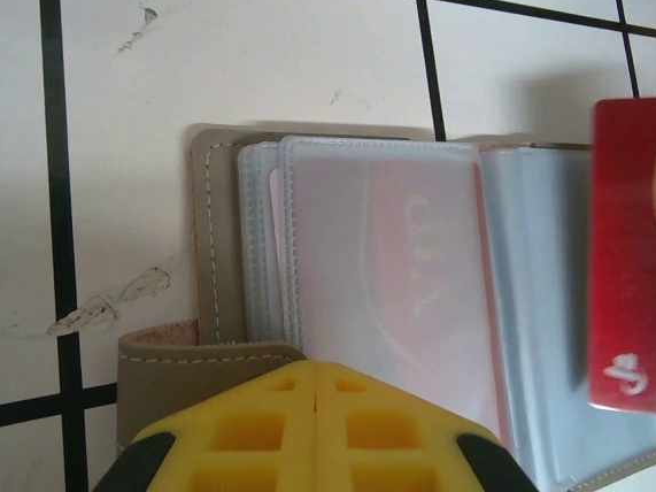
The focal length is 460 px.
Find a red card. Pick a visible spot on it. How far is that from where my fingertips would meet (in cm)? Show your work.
Where the fingertips would meet: pixel (316, 384), depth ≈ 9.4 cm
Red card: pixel (633, 252), depth ≈ 11.8 cm
Forward = object depth - fingertip depth = 11.8 - 9.4 = 2.4 cm
Right of the fingertips ≈ 8.4 cm
Down from the fingertips ≈ -2.5 cm
Distance = sqrt(forward^2 + right^2 + down^2) = sqrt(2.4^2 + 8.4^2 + (-2.5)^2) = 9.1 cm
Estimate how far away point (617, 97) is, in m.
0.17
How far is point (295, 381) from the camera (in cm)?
8.2
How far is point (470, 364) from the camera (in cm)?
11.3
